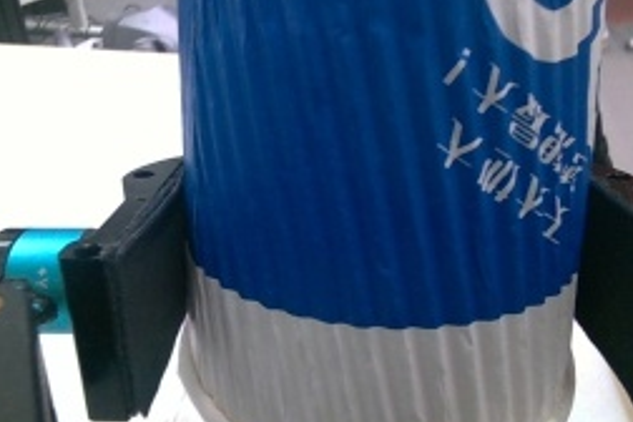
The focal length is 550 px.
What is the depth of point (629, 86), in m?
2.295
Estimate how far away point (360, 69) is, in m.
0.061
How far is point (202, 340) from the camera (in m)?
0.088
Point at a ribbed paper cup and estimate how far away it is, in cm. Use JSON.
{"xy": [393, 6], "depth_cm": 5.9}
